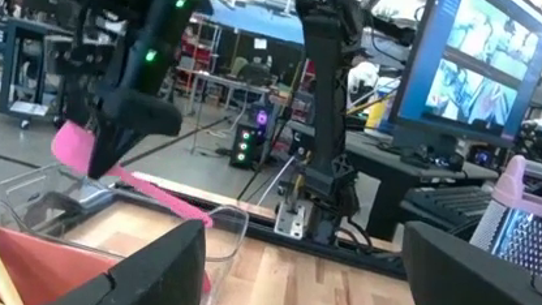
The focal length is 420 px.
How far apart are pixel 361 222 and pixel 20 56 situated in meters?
3.849

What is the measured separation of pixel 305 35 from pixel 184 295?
58.3 cm

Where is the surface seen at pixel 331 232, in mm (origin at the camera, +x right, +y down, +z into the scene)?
(106, 141, 738)

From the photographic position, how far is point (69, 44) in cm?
38.2

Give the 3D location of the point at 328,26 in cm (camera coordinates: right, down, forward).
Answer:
(8.1, -17.6, 59.7)

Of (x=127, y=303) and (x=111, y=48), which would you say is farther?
(x=111, y=48)

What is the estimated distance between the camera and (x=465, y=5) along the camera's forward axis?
3.347 ft

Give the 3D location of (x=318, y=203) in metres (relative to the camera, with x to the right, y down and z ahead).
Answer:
(0.082, 0.089, 0.726)

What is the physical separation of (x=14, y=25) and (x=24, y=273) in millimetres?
4003

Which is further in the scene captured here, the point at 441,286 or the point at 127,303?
the point at 441,286

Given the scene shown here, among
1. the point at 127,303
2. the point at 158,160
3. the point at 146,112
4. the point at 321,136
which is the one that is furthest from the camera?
the point at 158,160

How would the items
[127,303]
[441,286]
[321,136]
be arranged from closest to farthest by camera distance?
[127,303] → [441,286] → [321,136]

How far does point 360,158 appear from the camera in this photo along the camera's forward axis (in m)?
1.088

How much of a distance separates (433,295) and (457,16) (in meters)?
1.078

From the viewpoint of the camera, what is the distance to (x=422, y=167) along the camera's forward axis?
107.0 cm

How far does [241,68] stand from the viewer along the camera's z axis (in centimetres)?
480.4

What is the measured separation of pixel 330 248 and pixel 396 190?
1.208ft

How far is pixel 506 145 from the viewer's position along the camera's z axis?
4.550 feet

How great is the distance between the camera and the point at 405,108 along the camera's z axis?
3.380ft

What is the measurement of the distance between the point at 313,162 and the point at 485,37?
0.715 m

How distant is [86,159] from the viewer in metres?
0.434

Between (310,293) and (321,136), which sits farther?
(321,136)

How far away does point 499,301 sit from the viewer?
6.9 cm
